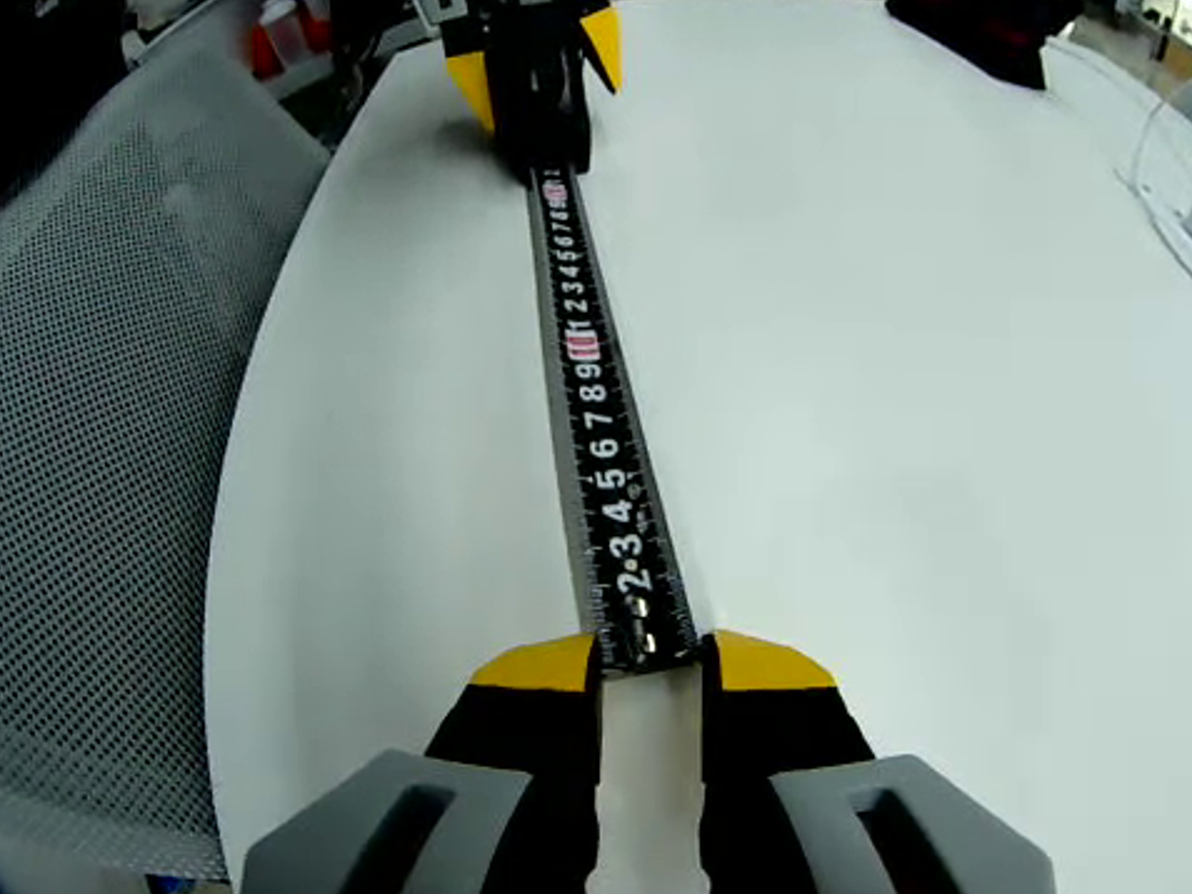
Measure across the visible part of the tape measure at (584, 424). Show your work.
Actual size ≈ 2.6 cm
Endpoints: (555, 432), (634, 411)
Size in the image = √((634 - 555)² + (432 - 411)²) = 82 px
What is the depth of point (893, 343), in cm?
18.4
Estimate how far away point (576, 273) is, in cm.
20.5
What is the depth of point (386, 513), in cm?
15.3
